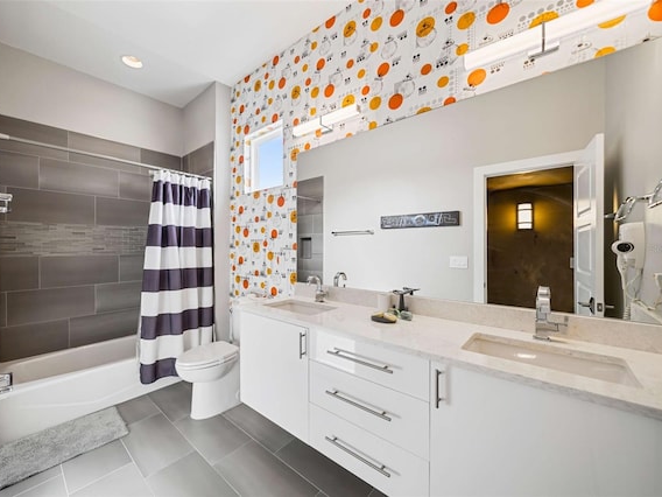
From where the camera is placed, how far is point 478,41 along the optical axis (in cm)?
145

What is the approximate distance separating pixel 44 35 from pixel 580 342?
3.76 meters

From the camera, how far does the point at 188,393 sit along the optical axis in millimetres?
2348

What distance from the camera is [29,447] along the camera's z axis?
167 cm

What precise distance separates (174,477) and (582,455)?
181cm

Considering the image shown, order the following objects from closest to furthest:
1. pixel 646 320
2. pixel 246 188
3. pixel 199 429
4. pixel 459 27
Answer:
pixel 646 320
pixel 459 27
pixel 199 429
pixel 246 188

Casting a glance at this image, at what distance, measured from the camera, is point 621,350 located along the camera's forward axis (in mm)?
1132

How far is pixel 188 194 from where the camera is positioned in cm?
252

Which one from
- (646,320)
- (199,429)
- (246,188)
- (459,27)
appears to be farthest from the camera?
(246,188)

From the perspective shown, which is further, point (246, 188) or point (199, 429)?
point (246, 188)

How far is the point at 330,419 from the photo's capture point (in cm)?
139

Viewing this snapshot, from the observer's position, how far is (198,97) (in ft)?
9.63

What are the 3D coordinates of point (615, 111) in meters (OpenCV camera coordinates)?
(1.11, -0.54, 1.19)

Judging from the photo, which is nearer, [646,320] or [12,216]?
[646,320]

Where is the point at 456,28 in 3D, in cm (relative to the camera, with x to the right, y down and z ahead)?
(63, -112, 151)

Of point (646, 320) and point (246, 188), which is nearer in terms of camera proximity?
point (646, 320)

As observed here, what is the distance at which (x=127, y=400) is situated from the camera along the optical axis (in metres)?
2.21

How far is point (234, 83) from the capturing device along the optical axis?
2.73 metres

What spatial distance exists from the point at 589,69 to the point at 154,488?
277 cm

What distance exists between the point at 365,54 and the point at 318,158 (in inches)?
27.4

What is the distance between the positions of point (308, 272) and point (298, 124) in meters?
1.13

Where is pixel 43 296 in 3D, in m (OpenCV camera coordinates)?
(-2.39, 0.40, 2.28)

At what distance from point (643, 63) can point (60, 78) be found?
3.77 m
